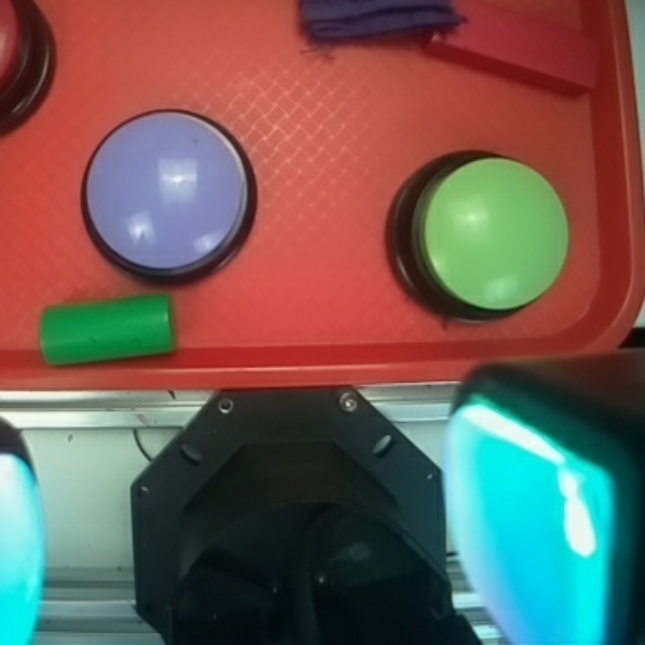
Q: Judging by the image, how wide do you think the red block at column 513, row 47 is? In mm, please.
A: 34
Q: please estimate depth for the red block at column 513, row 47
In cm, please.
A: 27.9
